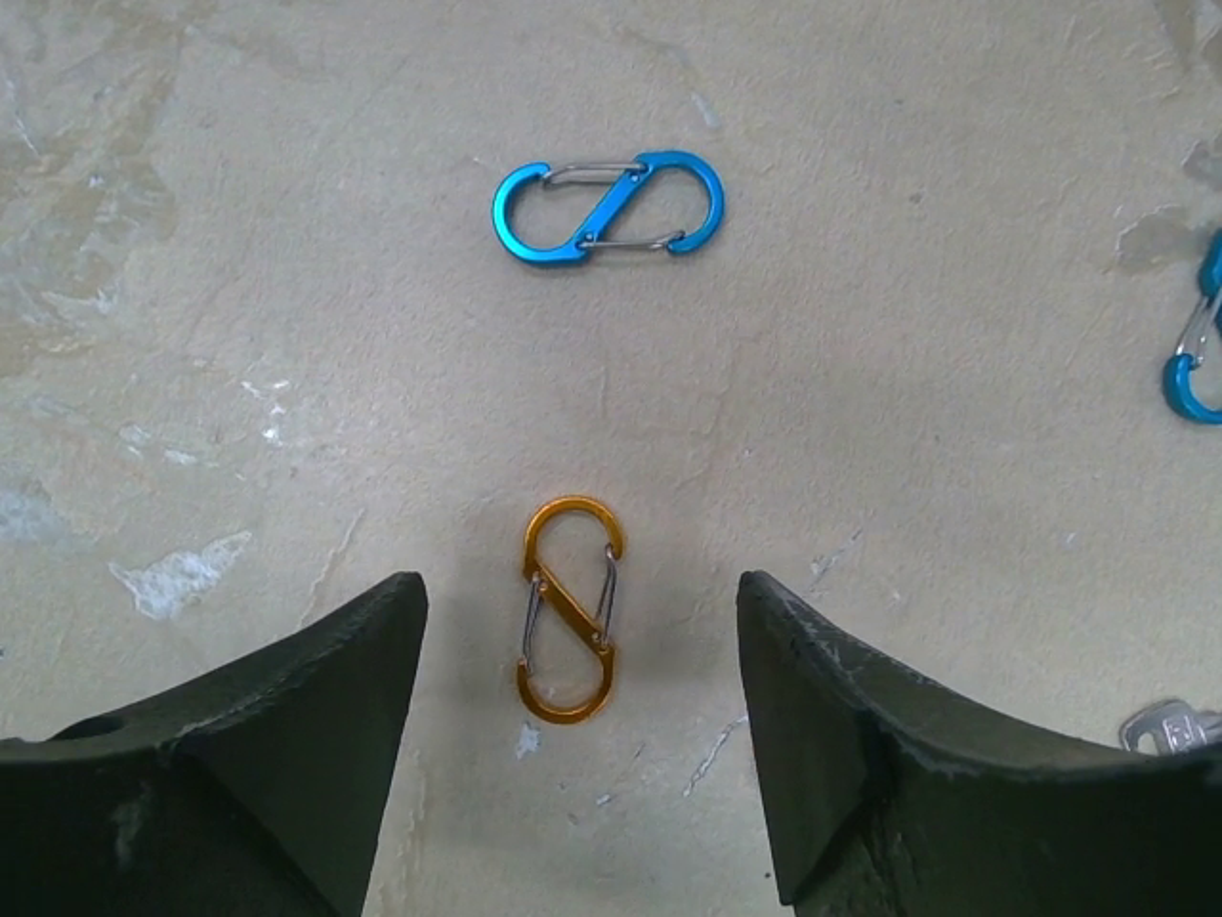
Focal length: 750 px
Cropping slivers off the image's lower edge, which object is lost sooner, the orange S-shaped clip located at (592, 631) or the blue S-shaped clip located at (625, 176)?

the orange S-shaped clip

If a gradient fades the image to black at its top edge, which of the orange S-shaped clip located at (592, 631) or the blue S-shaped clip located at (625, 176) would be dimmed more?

the blue S-shaped clip

